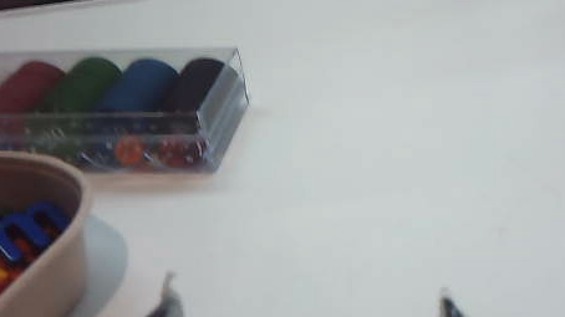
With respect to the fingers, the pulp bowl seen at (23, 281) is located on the left.
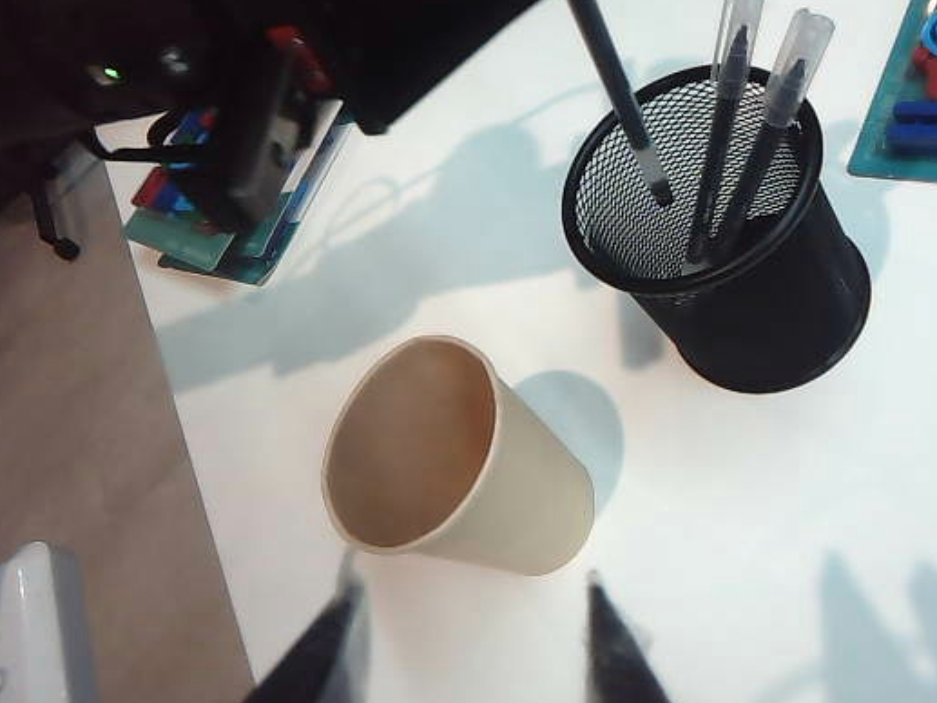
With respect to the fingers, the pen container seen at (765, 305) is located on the right.
